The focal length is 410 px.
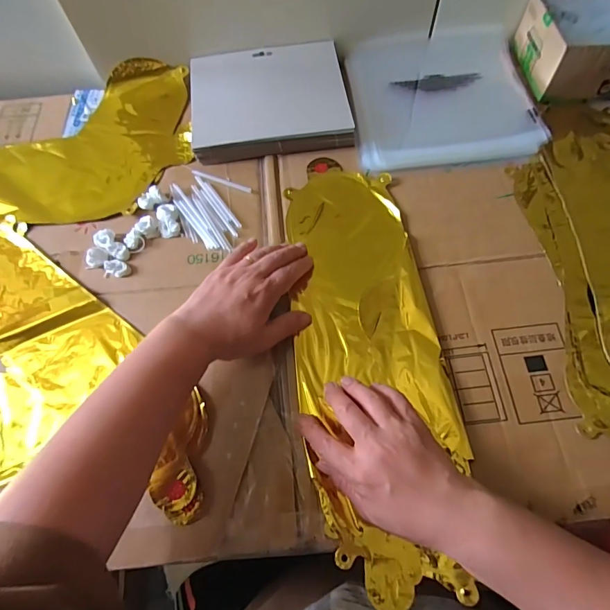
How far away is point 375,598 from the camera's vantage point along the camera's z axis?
1.032ft

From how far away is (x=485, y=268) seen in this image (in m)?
0.428

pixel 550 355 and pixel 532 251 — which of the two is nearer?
pixel 550 355

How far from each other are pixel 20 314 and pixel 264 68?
16.64 inches

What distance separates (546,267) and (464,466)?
0.225m

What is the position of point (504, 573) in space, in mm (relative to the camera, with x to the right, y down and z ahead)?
(136, 184, 278)

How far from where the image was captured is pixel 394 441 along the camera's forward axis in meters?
0.311

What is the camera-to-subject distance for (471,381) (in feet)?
1.251

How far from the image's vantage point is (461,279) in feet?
1.393

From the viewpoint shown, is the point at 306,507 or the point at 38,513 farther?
the point at 306,507

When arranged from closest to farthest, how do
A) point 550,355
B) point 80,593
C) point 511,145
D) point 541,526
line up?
point 80,593 < point 541,526 < point 550,355 < point 511,145

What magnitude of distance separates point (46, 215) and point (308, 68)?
0.377m

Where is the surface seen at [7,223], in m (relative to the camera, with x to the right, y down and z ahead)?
(-0.345, -0.094, 0.471)

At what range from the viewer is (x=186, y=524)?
33.8 cm

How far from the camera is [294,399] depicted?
380 mm

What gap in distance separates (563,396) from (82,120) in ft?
2.158

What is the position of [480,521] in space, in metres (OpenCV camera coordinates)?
(0.122, 0.151, 0.283)

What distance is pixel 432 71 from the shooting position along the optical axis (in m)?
0.550

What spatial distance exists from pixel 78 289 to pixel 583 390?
50.5 cm

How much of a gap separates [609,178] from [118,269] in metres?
0.563

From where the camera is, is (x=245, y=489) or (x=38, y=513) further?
(x=245, y=489)

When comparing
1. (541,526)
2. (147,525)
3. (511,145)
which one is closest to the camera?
(541,526)

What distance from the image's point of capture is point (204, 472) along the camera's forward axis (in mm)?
354
